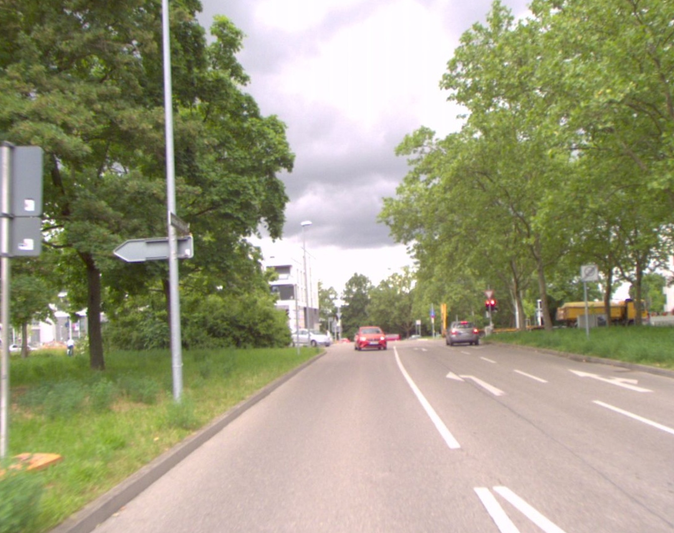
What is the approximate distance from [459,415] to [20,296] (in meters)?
7.22

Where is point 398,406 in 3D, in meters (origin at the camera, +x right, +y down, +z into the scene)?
(1.12, 2.53, 10.00)

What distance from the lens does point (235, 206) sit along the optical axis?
1526cm

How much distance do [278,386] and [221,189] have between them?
5.49m

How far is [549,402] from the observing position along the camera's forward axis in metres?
9.88

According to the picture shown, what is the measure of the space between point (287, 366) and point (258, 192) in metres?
5.41

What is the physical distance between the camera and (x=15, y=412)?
9956 mm

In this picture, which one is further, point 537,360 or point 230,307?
point 230,307

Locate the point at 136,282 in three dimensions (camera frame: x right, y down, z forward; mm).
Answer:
(-4761, 402, 13751)

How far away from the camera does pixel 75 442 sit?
263 inches

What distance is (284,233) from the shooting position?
63.5ft

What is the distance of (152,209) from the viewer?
37.2 feet

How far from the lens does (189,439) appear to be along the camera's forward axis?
7.17 m

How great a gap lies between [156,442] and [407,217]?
99.9 feet

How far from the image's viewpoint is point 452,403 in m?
10.2

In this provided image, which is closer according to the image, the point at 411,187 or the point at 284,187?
the point at 284,187

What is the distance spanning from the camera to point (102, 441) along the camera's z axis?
6.73 m

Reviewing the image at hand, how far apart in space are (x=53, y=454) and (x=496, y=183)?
856 inches

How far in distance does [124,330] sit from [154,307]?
8.06 m

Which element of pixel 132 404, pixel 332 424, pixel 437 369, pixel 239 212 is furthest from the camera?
pixel 437 369

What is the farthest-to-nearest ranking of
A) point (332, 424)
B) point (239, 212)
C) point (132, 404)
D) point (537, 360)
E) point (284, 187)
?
point (537, 360) > point (284, 187) > point (239, 212) > point (132, 404) > point (332, 424)

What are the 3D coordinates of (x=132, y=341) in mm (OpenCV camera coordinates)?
(-12196, 4586, 34264)
